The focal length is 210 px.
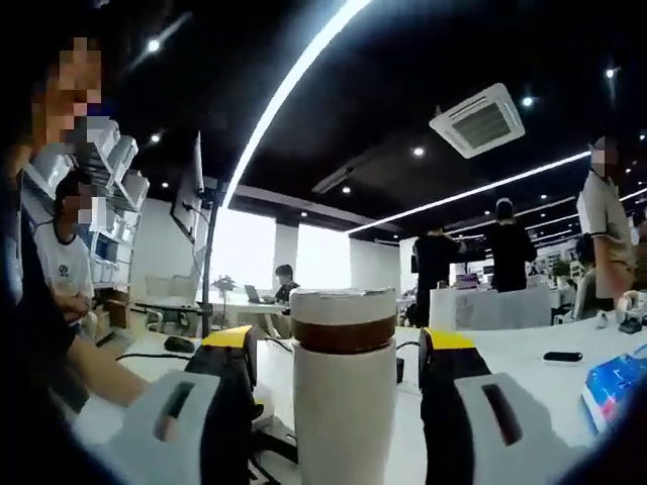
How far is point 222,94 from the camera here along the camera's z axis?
1.814 metres

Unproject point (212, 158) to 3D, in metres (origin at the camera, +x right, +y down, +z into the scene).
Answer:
(-1.981, -1.263, 2.909)

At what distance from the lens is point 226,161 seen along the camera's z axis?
302.0 cm

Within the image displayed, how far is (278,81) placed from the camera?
5.812 feet

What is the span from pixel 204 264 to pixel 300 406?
89.7 cm

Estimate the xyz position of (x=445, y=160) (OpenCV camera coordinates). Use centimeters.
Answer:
(177.7, -121.5, 295.8)

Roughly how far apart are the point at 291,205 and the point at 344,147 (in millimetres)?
2129

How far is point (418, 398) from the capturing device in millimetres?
289

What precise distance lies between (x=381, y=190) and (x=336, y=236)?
6.877ft

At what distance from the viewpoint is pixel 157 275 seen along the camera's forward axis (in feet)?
9.436

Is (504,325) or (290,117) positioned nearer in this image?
(504,325)

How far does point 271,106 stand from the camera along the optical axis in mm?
1715

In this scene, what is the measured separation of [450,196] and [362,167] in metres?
1.991

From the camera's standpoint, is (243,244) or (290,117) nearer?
(290,117)

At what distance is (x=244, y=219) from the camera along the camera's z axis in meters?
4.375

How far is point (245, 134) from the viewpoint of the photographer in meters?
2.515

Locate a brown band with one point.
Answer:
(344, 334)

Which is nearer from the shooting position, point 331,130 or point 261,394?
point 261,394
